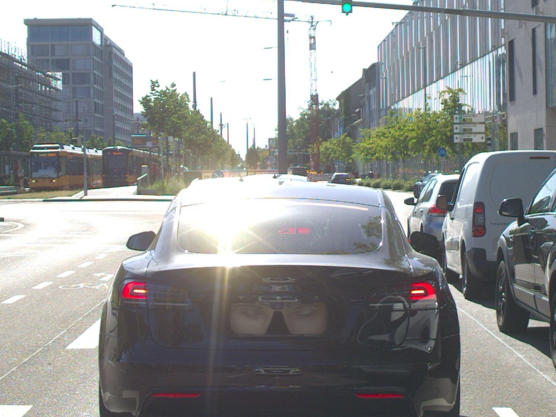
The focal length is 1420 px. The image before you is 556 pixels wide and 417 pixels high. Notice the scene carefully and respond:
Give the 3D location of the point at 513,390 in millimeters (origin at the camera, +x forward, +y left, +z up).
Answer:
(10054, -1666, -1281)

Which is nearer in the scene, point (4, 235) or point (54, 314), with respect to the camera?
point (54, 314)

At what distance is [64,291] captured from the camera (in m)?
17.6

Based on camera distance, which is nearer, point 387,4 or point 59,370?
point 59,370

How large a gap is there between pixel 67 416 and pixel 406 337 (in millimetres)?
2660

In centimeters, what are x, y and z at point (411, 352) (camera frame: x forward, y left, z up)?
(709, -67, -71)

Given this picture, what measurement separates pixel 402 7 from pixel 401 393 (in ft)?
92.8

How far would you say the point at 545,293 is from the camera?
473 inches

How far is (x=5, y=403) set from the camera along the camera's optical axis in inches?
367

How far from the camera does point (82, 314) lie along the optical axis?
1491 cm

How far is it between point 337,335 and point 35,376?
157 inches

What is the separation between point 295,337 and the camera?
277 inches

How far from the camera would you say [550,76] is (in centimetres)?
7666

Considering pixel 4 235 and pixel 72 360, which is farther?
pixel 4 235

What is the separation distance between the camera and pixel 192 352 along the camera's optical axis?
7069mm

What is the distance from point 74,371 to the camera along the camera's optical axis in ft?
35.6

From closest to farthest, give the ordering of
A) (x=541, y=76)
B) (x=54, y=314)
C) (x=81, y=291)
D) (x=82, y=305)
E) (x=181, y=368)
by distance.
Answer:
1. (x=181, y=368)
2. (x=54, y=314)
3. (x=82, y=305)
4. (x=81, y=291)
5. (x=541, y=76)

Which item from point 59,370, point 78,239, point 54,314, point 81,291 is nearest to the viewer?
point 59,370

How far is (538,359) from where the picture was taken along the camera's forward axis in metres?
11.5

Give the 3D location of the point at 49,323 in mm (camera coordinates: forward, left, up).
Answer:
(14133, 2262, -1133)

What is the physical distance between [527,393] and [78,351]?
4.10 metres

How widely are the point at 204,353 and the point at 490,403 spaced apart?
2965 mm

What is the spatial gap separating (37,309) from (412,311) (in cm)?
892
